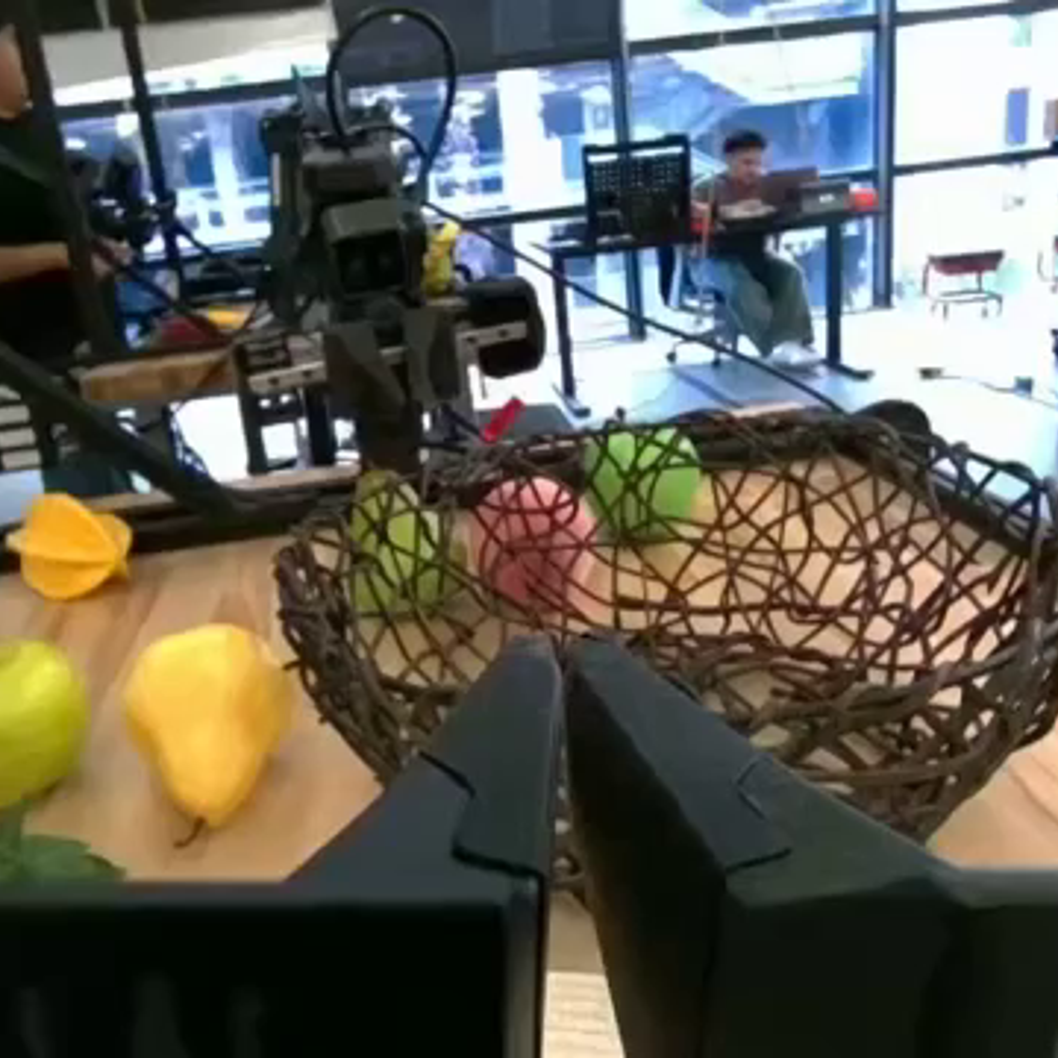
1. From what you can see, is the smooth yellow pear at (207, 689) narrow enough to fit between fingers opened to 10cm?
Yes
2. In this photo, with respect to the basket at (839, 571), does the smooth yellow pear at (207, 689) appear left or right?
Left
